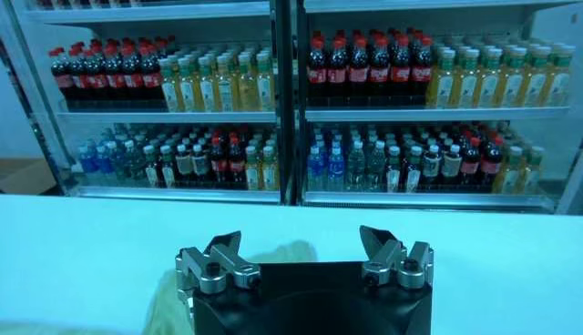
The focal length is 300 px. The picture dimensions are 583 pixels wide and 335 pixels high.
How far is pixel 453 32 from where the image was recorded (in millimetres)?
1197

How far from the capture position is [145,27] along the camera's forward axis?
50.45 inches
